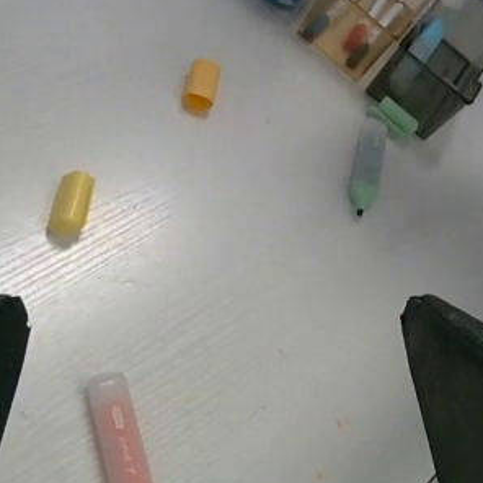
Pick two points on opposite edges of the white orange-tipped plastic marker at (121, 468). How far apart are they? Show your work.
Real span ≈ 2.2 cm
Opposite edges: (105, 473), (145, 463)
Span in pixels = √((145 − 105)² + (473 − 463)²) = 41 px
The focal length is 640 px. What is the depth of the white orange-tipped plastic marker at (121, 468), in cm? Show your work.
Distance = focal length × real span ÷ span in pixels = 640 × 2.2 ÷ 41 = 34.3 cm
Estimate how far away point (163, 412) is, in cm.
38.6
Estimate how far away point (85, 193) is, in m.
0.411
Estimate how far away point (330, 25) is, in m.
0.570
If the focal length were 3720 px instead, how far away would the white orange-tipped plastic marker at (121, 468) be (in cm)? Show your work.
Distance = focal length × real span ÷ span in pixels = 3720 × 2.2 ÷ 41 = 199.6 cm
